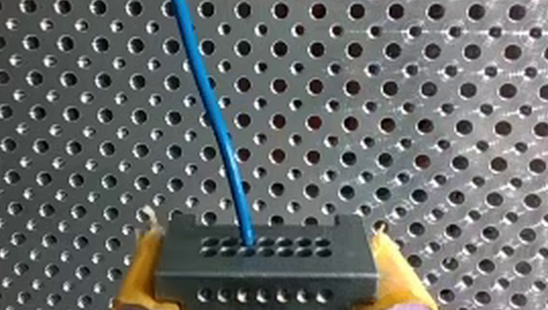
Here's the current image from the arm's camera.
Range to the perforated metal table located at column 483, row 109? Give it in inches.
13.2 in
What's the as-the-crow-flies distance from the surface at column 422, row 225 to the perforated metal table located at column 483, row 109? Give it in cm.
7.3 cm
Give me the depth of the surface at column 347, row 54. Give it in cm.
33.1 cm
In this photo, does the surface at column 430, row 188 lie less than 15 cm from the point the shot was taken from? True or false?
False
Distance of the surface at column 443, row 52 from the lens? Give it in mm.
326 mm
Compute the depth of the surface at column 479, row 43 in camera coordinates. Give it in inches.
12.8 in
